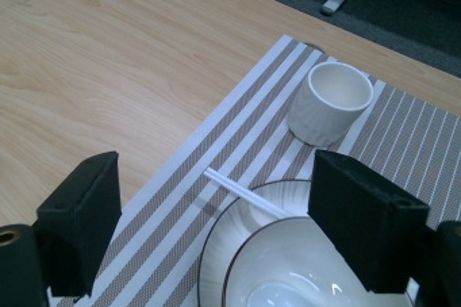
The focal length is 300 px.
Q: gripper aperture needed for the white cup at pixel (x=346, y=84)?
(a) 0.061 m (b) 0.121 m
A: (a) 0.061 m
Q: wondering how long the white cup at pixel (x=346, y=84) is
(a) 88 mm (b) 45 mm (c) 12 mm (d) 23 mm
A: (a) 88 mm
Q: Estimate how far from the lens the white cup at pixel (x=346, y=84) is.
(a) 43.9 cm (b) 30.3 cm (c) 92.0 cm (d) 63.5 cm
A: (b) 30.3 cm
